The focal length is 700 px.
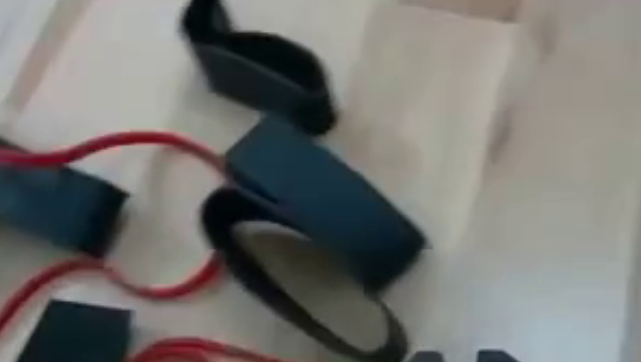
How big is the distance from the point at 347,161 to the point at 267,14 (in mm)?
61

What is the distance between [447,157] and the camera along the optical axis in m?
0.194

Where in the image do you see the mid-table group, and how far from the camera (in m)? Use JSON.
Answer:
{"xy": [291, 239], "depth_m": 0.184}

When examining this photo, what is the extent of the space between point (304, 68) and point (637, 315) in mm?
108

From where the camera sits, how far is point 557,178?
186mm

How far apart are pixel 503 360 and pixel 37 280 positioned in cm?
13.2

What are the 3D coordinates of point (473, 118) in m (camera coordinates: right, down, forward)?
(0.044, -0.018, 0.200)

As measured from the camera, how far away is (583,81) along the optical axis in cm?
20.3

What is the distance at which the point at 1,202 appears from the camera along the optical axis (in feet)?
0.600

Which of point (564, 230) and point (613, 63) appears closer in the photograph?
point (564, 230)

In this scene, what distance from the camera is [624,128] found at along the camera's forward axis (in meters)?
0.192

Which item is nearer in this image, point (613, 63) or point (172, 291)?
point (172, 291)

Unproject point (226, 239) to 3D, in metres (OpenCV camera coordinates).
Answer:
(-0.021, 0.014, 0.168)

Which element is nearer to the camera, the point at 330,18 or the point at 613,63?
the point at 613,63

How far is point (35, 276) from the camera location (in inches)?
7.34

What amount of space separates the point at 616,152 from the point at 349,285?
0.083 meters

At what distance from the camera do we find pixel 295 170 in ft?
0.587

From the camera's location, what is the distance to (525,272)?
173 mm
